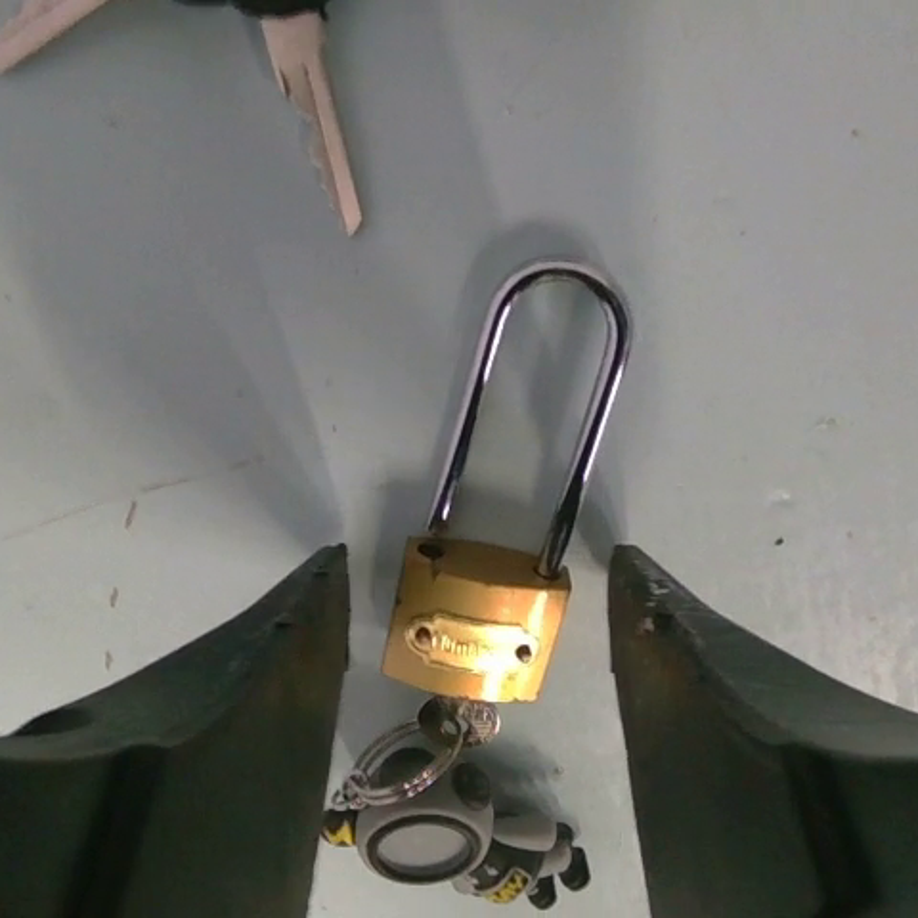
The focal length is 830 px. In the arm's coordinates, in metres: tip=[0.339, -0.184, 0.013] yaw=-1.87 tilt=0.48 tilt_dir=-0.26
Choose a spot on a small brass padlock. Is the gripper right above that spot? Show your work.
Small brass padlock: at (484, 593)
Going straight down, the gripper lands at: (479, 565)
Error right in the picture ≈ 0.002 m
Error up in the picture ≈ 0.004 m
Picture right, in the arm's axes = (cos(yaw), sin(yaw)) = (cos(-1.87), sin(-1.87)) = (-0.295, -0.956)
Picture up, in the arm's axes = (-sin(yaw), cos(yaw)) = (0.956, -0.295)
Move = error right · picture right + error up · picture up = 0.002 · (-0.295, -0.956) + 0.004 · (0.956, -0.295) = (0.003, -0.003) m
Target = tip + move = (0.339, -0.184) + (0.003, -0.003) = (0.342, -0.187) m
Distance to move = √(0.003² + (-0.003)²) = 0.004 m
Lined up (within 0.02 m)? 0.004 < 0.02, so yes
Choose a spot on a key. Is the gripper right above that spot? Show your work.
Key: at (305, 75)
Going straight down, the gripper lands at: (479, 565)
Error right in the picture ≈ -0.023 m
Error up in the picture ≈ 0.082 m
Picture right, in the arm's axes = (cos(yaw), sin(yaw)) = (cos(-1.87), sin(-1.87)) = (-0.295, -0.956)
Picture up, in the arm's axes = (-sin(yaw), cos(yaw)) = (0.956, -0.295)
Move = error right · picture right + error up · picture up = -0.023 · (-0.295, -0.956) + 0.082 · (0.956, -0.295) = (0.085, -0.002) m
Target = tip + move = (0.339, -0.184) + (0.085, -0.002) = (0.424, -0.186) m
Distance to move = √(0.085² + (-0.002)²) = 0.085 m
Lined up (within 0.02 m)? 0.085 ≥ 0.02, so no
